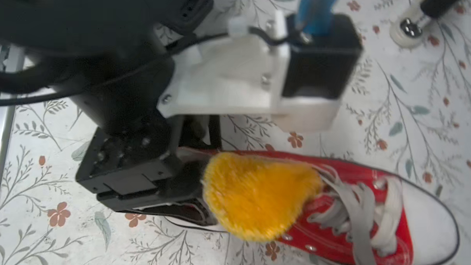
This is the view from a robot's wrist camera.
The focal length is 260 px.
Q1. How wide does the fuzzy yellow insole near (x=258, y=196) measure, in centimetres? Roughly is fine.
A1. Around 6 centimetres, I'd say.

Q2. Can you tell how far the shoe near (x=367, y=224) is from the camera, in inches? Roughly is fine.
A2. It's 7 inches away.

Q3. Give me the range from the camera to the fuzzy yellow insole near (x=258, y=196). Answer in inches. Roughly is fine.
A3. It's 5 inches away.

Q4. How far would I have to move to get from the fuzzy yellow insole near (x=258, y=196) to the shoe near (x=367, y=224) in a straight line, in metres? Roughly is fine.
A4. Around 0.10 metres.

